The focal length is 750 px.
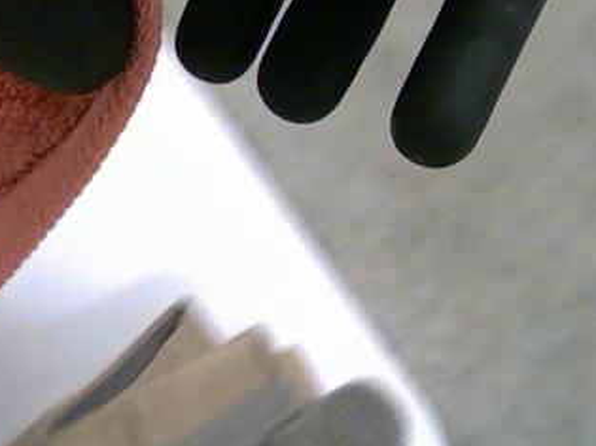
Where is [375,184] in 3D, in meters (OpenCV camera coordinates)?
(0.068, -0.036, 0.683)

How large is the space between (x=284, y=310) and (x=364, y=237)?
127mm

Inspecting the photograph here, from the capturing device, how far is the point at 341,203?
69.9cm

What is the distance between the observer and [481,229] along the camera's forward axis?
666 millimetres

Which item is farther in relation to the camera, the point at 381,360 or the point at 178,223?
the point at 381,360

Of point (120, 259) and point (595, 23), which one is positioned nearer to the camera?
point (120, 259)

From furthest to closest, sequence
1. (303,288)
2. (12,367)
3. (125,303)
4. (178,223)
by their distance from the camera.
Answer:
(303,288) > (178,223) > (125,303) > (12,367)

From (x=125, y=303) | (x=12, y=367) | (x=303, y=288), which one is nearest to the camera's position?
(x=12, y=367)

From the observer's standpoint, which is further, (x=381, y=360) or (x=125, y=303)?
(x=381, y=360)

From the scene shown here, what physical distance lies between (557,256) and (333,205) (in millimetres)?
192

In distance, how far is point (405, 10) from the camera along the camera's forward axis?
62.7 cm

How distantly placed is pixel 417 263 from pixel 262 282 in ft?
0.53

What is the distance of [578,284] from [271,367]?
1.053ft

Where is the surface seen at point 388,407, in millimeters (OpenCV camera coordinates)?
(47, 97, 416)

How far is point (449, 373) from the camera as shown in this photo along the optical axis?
2.348 ft

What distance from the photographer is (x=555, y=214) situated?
64.2 cm

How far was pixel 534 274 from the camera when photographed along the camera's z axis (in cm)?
66.3

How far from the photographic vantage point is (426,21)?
2.049 feet

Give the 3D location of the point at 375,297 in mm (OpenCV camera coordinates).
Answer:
(70, 68, 717)

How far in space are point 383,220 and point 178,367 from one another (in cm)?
32.0

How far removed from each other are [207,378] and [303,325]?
23.0 cm

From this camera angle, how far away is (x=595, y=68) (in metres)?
0.60

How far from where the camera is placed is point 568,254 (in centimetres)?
64.9
